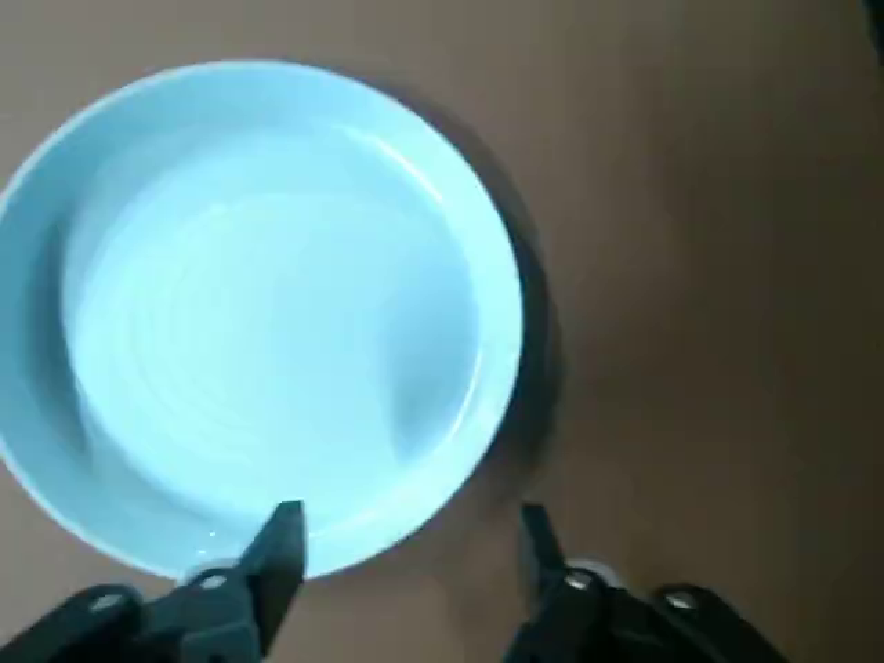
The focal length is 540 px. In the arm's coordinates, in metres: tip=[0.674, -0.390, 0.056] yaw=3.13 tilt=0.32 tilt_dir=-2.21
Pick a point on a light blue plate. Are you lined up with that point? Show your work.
Light blue plate: pixel (263, 318)
Going straight down, the gripper lands at: (400, 501)
Offset right in the picture ≈ -0.051 m
Offset up in the picture ≈ 0.065 m
Picture right, in the arm's axes = (cos(yaw), sin(yaw)) = (cos(3.13), sin(3.13)) = (-1.000, 0.012)
Picture up, in the arm's axes = (-sin(yaw), cos(yaw)) = (-0.012, -1.000)
Move = offset right · picture right + offset up · picture up = -0.051 · (-1.000, 0.012) + 0.065 · (-0.012, -1.000) = (0.050, -0.066) m
Goal = tip + move = (0.674, -0.390) + (0.050, -0.066) = (0.724, -0.456) m
Distance to move = √(0.050² + (-0.066)²) = 0.083 m
Lined up (within 0.02 m)? 0.083 ≥ 0.02, so no
